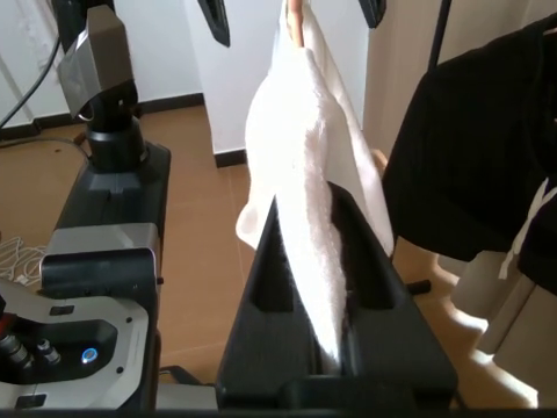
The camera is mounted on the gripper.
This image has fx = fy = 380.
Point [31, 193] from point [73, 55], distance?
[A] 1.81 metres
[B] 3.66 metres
[A]
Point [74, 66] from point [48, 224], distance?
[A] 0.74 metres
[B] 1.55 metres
[B]
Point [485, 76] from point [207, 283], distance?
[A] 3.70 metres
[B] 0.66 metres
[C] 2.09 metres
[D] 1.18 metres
[D]
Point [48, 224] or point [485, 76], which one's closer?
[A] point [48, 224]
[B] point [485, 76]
[B]
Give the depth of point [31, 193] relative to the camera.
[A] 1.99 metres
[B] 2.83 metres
[A]
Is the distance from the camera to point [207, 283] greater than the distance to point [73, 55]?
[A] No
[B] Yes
[B]
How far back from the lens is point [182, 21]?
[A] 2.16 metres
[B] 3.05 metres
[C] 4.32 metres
[A]
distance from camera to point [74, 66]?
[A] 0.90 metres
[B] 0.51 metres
[B]
